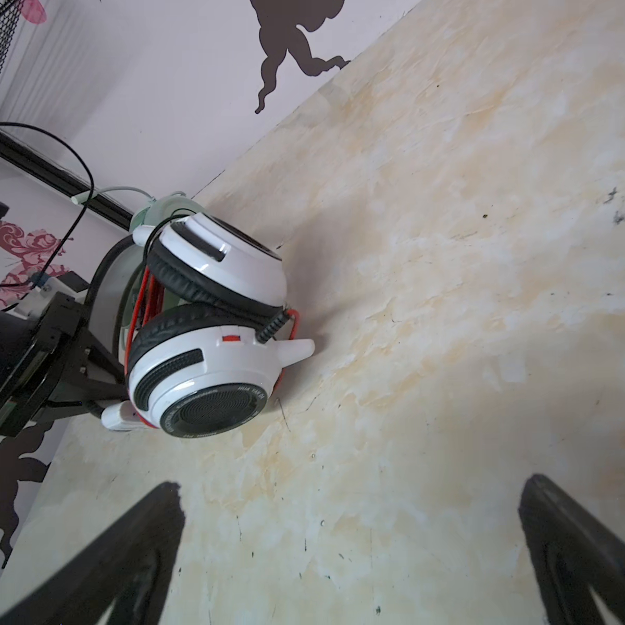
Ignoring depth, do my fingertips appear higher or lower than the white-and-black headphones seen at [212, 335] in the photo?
Lower
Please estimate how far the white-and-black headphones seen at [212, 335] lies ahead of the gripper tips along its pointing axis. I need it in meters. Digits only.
0.117
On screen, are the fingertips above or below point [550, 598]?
Above
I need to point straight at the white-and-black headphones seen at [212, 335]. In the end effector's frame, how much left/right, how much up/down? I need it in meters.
left 0.080, then down 0.027
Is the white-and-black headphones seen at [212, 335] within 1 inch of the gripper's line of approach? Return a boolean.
False
